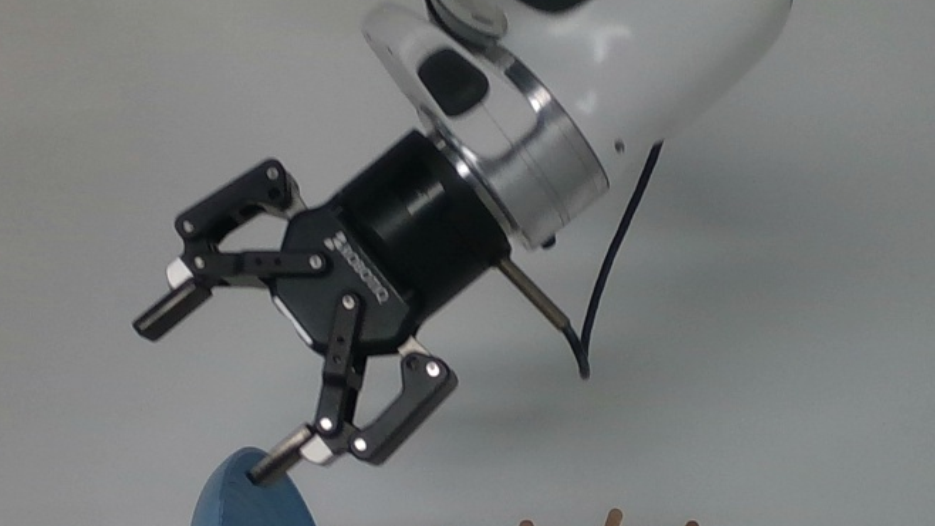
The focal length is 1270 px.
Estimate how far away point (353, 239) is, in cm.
59.0
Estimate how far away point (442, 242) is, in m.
0.566
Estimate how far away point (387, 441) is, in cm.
57.2
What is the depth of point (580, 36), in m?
0.565
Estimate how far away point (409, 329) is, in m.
0.582
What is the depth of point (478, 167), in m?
0.570
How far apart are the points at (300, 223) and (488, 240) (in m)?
0.090
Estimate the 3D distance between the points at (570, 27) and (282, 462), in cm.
23.5
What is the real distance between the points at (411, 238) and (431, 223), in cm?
1.1
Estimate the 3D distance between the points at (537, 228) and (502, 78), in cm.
7.1
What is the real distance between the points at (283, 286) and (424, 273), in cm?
7.0
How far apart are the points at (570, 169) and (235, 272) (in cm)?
16.2
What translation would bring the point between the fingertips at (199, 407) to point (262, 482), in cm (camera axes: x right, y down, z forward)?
3.2, 3.4, -1.7
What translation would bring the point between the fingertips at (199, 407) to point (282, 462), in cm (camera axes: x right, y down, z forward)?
4.2, 2.5, -1.9
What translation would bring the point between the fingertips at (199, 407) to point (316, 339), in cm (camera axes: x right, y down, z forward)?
5.6, -3.2, -1.1
